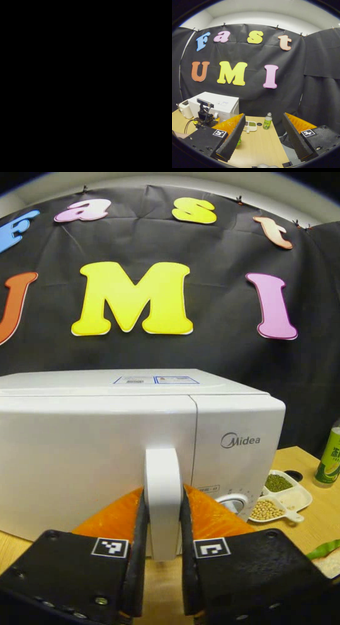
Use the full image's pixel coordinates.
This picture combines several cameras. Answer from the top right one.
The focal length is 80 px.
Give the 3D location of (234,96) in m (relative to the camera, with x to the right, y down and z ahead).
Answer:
(-0.265, 0.169, 0.864)

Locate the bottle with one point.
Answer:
[267,121]

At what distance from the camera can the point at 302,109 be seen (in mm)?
754

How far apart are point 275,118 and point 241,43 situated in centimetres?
119.2

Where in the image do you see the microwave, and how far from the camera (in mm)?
[218,105], 481 mm

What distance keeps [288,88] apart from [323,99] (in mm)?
450

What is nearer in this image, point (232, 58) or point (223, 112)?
point (223, 112)

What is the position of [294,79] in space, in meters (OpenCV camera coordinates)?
(0.467, -0.068, 0.814)

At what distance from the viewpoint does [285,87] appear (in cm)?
83.3

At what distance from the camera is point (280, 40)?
77.5 centimetres

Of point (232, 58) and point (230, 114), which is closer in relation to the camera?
point (230, 114)

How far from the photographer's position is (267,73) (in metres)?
0.828

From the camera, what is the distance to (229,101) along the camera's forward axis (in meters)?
0.594

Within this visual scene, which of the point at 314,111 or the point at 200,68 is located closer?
the point at 314,111

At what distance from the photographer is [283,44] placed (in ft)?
2.532

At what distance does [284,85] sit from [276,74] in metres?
0.179

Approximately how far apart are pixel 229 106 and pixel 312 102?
81.4 cm

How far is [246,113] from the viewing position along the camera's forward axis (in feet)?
2.885

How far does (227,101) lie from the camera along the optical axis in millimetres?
577
